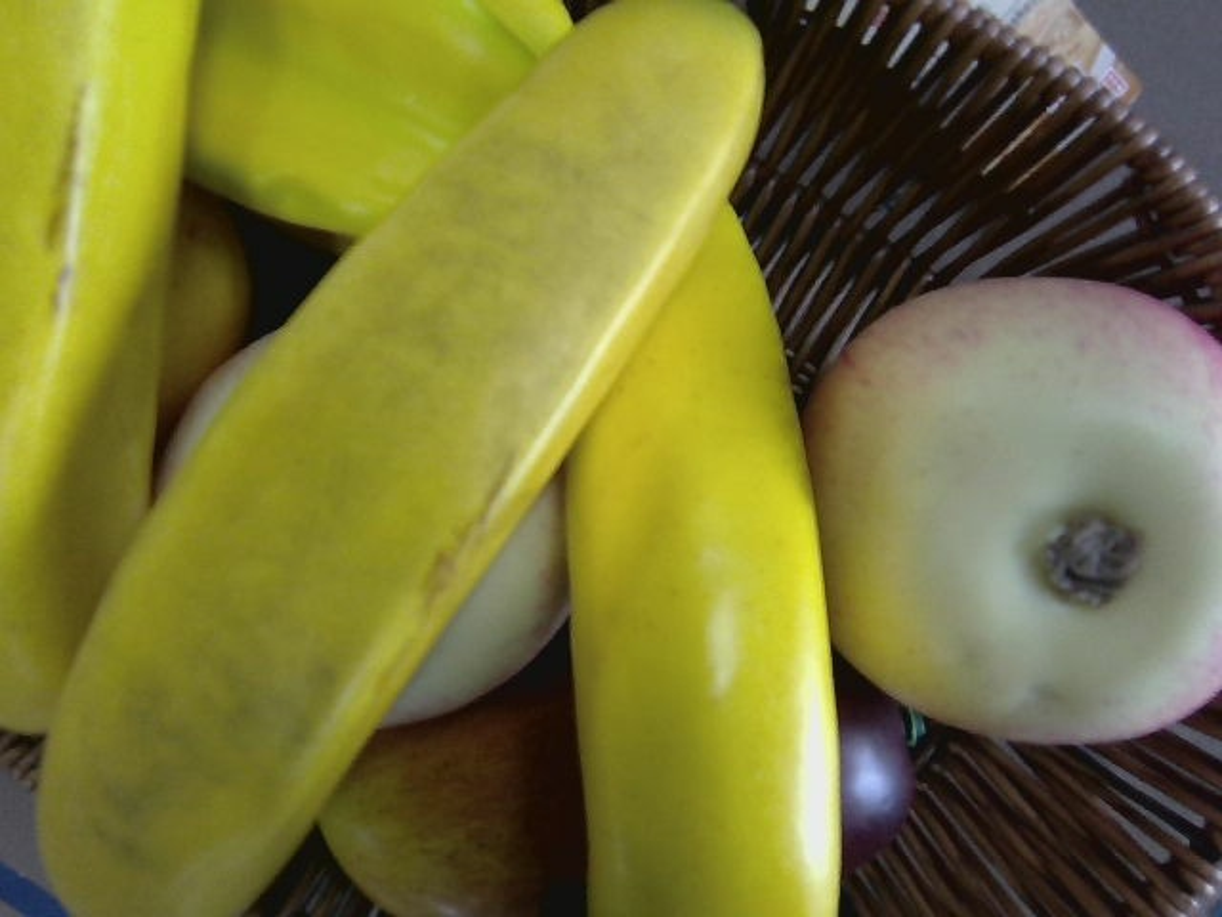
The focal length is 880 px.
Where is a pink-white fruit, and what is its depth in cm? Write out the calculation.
Position in the image: (1016, 434)
Opposite edges: (1012, 279), (1012, 738)
Apparent size = 738 − 279 = 459 px
True size ≈ 7.3 cm
Distance = focal length × true size ÷ apparent size = 880 × 7.3 ÷ 459 = 14.0 cm
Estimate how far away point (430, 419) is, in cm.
11.0
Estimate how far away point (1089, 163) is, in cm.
16.2
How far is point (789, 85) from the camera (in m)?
0.179
